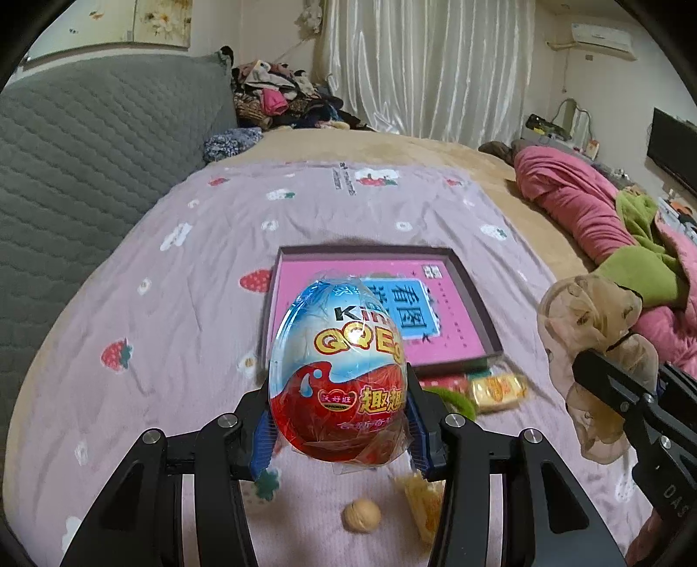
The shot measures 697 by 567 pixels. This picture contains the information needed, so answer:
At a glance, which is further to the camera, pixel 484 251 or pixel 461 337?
pixel 484 251

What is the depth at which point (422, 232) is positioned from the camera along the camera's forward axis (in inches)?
20.37

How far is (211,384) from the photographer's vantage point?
281mm

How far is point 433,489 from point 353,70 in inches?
103.11

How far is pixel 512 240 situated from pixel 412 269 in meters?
0.318

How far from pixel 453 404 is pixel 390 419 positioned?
0.220 m

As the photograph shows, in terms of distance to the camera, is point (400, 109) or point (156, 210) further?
point (400, 109)

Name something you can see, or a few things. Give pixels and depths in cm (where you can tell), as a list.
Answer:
- shallow dark box [475,305]: 37.9 cm
- green hair ring [458,398]
- walnut [360,515]: 17.8 cm
- large foil-wrapped chocolate egg [337,370]: 7.8 cm
- lilac strawberry-print blanket [174,283]: 39.2 cm
- scrunchie [574,320]: 9.7 cm

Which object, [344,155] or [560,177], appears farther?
[344,155]

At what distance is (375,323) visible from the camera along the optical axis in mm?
89

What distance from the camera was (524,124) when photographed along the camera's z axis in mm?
2053

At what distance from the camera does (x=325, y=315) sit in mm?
89

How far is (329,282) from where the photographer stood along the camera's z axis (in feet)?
0.342

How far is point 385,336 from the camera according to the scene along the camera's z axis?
89 mm

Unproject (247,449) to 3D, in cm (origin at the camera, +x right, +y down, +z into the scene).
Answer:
(-2.9, 4.4, 6.6)

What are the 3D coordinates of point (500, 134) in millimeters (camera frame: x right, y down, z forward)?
(1713, -1801, 2189)

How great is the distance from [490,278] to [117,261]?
2.462 feet

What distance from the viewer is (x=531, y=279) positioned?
449mm
